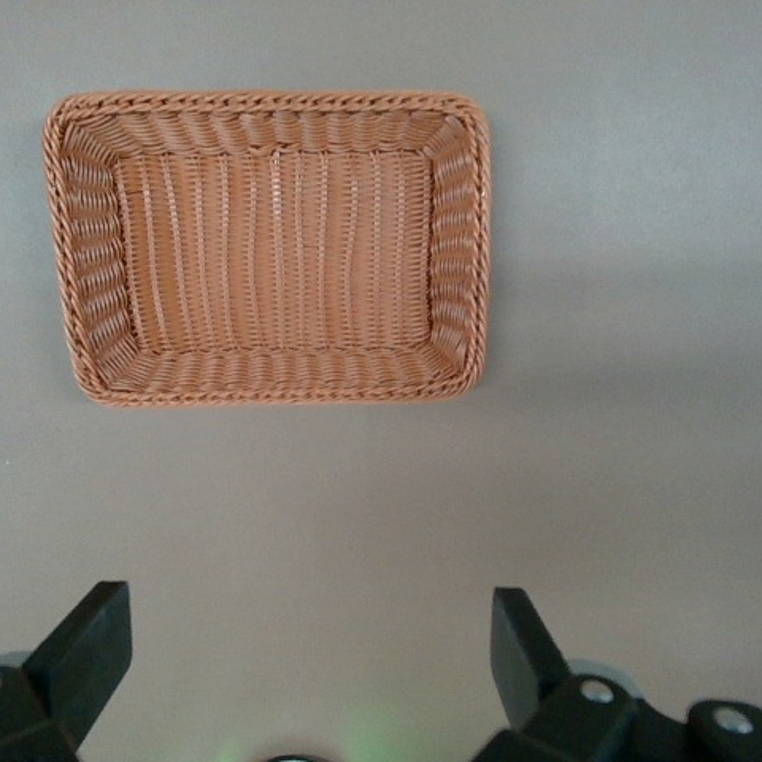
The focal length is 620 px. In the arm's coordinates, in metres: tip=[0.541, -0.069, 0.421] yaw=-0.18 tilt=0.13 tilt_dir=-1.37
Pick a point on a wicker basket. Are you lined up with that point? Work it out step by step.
Wicker basket: at (269, 99)
Where the gripper would land: (317, 368)
Error right in the image ≈ -0.029 m
Error up in the image ≈ 0.214 m
Image right, in the arm's axes = (cos(yaw), sin(yaw)) = (cos(-0.18), sin(-0.18)) = (0.984, -0.179)
Image up, in the arm's axes = (-sin(yaw), cos(yaw)) = (0.179, 0.984)
Move = error right · image right + error up · image up = -0.029 · (0.984, -0.179) + 0.214 · (0.179, 0.984) = (0.010, 0.216) m
Goal = tip + move = (0.541, -0.069) + (0.010, 0.216) = (0.551, 0.147) m
Length of the move = √(0.010² + 0.216²) = 0.216 m
Lined up (within 0.02 m)? 0.216 ≥ 0.02, so no
